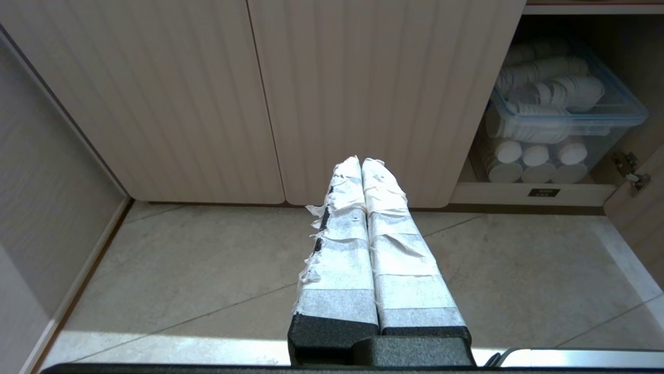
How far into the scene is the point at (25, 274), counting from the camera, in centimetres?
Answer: 66.5
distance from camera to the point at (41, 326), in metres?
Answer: 0.706
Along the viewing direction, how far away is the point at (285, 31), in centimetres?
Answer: 54.2
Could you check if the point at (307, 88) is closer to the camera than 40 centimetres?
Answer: no
